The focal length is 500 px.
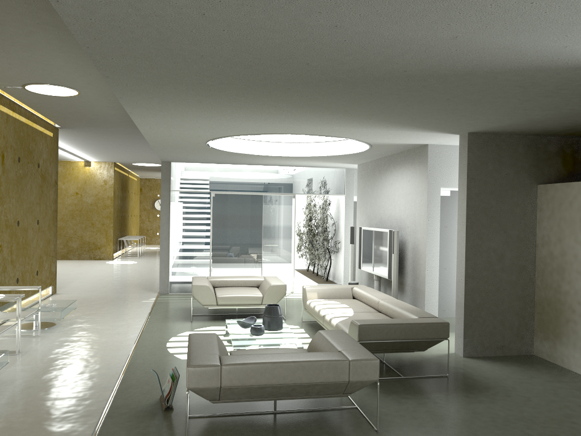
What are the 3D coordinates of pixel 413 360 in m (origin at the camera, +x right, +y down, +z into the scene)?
(1.45, 1.66, 5.89)

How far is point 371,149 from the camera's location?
778 cm

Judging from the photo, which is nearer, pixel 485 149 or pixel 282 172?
pixel 485 149

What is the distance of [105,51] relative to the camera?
321 cm

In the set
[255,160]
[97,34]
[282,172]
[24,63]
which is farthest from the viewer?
[282,172]

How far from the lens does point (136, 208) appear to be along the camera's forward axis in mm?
23423

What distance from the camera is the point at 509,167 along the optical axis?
6136mm

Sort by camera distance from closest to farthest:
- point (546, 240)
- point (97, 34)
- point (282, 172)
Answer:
point (97, 34) → point (546, 240) → point (282, 172)

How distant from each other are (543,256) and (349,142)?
11.5 ft

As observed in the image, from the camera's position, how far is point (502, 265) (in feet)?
20.1

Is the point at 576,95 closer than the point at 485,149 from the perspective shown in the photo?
Yes

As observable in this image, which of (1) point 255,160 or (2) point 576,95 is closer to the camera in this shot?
(2) point 576,95

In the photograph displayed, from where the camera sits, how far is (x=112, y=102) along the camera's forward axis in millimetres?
7530

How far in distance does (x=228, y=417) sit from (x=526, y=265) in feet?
13.5

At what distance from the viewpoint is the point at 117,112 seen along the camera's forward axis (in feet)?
27.1

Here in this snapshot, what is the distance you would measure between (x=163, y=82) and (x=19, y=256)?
5469mm

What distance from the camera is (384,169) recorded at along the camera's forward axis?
28.5 feet

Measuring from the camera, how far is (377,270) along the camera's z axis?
8.33 metres

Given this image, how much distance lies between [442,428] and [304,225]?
888 centimetres

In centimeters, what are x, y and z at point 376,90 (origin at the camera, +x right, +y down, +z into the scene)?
(70, -103, 408)

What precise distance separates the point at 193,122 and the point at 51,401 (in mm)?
3154

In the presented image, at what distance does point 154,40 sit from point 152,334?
486 cm

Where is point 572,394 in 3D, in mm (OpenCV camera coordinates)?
(2722, 1699, 4851)
